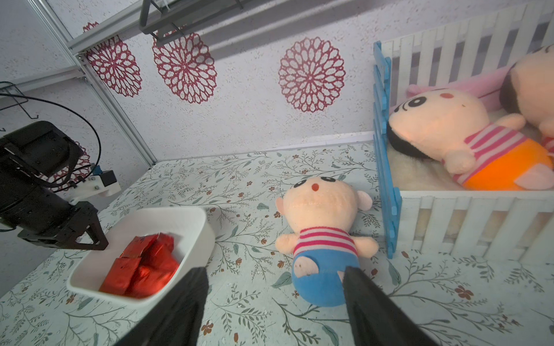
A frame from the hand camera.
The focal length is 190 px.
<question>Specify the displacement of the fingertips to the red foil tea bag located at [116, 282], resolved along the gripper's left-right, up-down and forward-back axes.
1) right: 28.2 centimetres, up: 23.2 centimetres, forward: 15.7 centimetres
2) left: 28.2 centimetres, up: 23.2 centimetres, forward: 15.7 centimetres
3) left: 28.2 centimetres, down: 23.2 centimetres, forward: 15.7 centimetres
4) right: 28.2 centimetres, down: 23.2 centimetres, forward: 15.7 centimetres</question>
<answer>3</answer>
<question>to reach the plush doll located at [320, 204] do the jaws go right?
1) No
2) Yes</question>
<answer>2</answer>
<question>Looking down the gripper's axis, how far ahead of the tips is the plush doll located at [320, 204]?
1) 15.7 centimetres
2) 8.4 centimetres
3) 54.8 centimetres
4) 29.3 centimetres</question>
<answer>1</answer>
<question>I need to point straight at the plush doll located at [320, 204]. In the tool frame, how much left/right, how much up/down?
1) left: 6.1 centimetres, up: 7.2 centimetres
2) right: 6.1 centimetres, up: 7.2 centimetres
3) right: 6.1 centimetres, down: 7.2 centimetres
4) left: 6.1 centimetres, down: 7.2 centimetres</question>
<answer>3</answer>
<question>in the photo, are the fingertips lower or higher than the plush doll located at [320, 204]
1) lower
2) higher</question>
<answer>1</answer>
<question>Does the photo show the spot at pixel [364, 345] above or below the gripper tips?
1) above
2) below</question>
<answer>2</answer>
